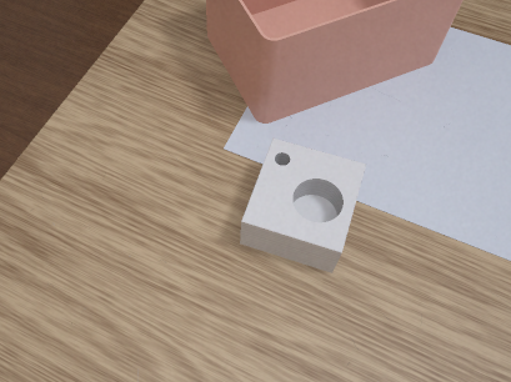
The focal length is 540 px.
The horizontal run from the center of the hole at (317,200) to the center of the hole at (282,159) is 4.0 centimetres.
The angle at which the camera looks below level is 60°.
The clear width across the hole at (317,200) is 3.4 centimetres.
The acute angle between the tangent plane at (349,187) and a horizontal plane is 0°.
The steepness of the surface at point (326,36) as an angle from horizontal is 90°.
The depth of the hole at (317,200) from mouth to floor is 2.3 centimetres.
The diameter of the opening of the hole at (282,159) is 1.1 centimetres.
